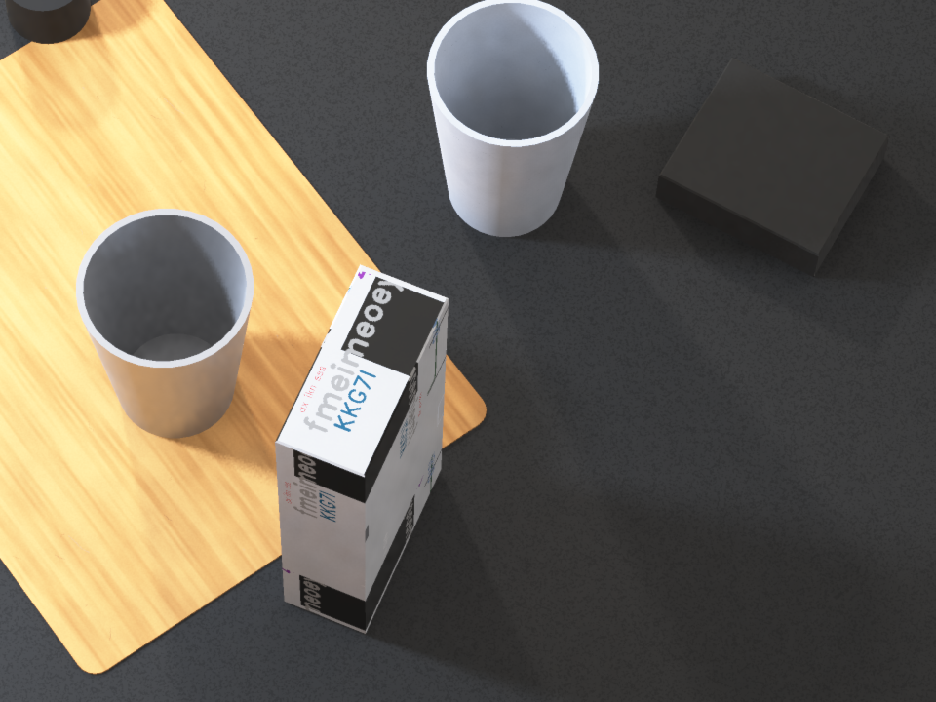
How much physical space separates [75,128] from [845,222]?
13.83 inches

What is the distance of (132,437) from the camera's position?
1.587 meters

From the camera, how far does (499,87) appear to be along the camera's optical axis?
161.7 cm

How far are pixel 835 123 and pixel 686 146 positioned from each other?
6.8cm

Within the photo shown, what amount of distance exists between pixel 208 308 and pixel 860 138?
30.4cm

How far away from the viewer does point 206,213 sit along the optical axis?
64.35 inches

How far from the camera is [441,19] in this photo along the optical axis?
1.682 m

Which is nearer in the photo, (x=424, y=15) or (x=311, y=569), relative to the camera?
(x=311, y=569)

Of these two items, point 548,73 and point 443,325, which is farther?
point 548,73

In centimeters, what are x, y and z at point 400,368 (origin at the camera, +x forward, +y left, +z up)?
(141.6, 2.6, -0.7)

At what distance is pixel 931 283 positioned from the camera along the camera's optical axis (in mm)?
1630

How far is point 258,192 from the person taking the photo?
1640 mm

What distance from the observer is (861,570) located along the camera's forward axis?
1.569 meters

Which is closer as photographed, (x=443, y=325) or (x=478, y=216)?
(x=443, y=325)

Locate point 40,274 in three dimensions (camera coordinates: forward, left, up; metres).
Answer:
(1.619, 0.190, 0.034)

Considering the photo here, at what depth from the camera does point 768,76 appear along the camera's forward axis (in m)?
1.648

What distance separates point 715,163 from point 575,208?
0.218ft
